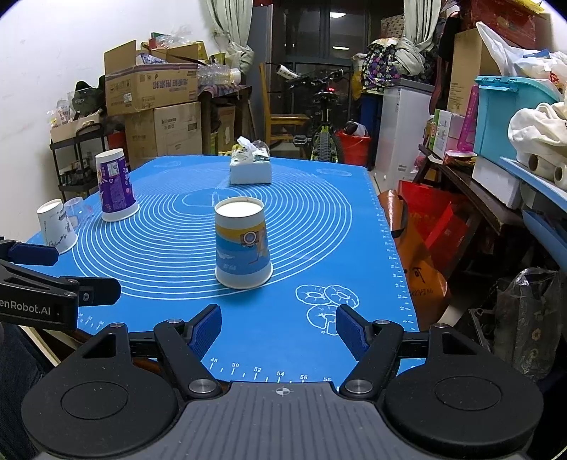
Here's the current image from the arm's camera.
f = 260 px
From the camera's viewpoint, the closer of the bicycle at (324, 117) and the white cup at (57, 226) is the white cup.
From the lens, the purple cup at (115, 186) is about 16 inches away.
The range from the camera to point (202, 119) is 56 inches.
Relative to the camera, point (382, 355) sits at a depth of 3 inches.
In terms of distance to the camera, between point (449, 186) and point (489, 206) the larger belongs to point (449, 186).
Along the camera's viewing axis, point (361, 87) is 81 inches out.
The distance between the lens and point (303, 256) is 14 inches.
